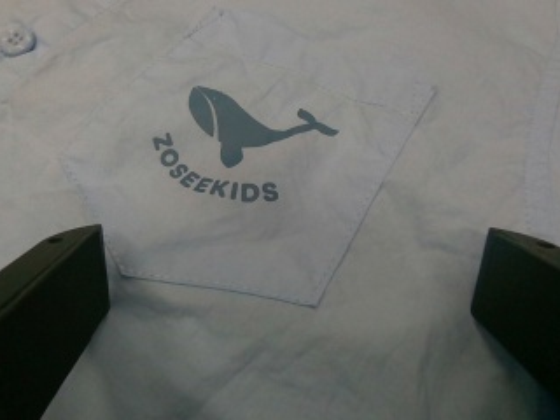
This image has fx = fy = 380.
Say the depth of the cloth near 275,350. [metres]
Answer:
Approximately 0.099 m
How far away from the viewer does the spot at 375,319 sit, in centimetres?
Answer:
Approximately 10.6 cm
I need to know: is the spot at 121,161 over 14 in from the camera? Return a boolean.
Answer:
False
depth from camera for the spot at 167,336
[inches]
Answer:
Approximately 3.9 in
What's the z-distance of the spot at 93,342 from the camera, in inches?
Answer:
Approximately 3.9 in
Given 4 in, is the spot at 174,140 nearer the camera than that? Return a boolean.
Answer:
False
